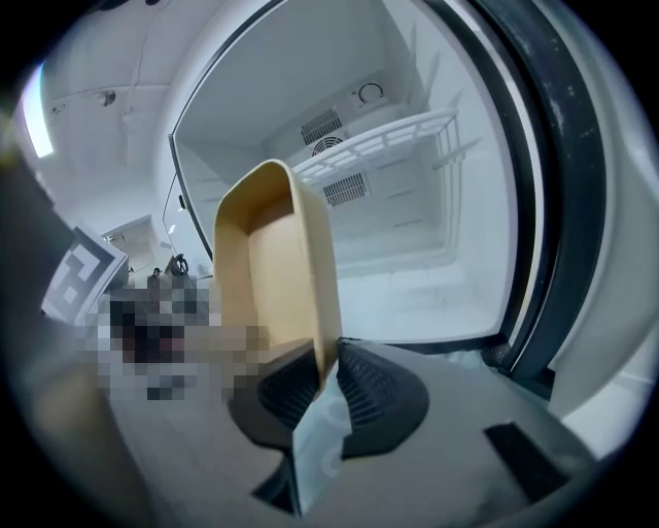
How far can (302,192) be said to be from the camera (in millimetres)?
96

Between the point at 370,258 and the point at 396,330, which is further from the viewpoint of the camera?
the point at 370,258

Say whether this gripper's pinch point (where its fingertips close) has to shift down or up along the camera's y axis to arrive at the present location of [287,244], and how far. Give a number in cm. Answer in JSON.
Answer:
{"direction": "up", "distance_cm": 6.8}

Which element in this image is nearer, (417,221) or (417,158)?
(417,158)

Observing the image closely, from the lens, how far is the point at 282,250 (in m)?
0.140

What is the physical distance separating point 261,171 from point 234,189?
1.37 inches

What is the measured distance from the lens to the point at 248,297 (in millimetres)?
148

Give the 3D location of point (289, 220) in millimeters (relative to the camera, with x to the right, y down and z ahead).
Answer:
(-37, -39, 139)

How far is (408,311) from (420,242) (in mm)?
162

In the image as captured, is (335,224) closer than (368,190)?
No

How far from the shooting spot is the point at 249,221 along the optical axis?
0.151 meters

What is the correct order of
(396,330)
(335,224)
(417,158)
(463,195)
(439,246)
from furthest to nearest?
(335,224) → (439,246) → (417,158) → (396,330) → (463,195)

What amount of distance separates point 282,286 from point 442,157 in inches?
9.72

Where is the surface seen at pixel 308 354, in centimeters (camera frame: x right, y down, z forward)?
(-1.3, 5.5, 8.4)

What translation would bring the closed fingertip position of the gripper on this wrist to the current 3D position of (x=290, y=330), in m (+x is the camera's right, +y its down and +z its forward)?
(-0.029, 0.010, 0.028)

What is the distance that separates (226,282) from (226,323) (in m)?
0.042

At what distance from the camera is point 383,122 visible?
215mm

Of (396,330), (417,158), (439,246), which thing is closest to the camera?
(396,330)

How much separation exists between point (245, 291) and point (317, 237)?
0.335 ft

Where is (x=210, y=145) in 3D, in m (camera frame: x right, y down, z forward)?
(-0.235, -0.229, 0.218)

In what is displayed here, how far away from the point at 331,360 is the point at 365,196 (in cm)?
29.3

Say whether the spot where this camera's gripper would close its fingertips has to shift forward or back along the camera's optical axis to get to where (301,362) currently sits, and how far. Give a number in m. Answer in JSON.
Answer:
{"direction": "back", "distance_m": 0.029}

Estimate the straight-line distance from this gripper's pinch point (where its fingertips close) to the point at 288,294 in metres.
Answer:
0.048

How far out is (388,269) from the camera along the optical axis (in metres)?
0.302

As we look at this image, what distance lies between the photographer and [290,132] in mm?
282

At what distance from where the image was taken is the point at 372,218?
31.1cm

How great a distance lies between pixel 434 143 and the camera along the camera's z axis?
159 mm
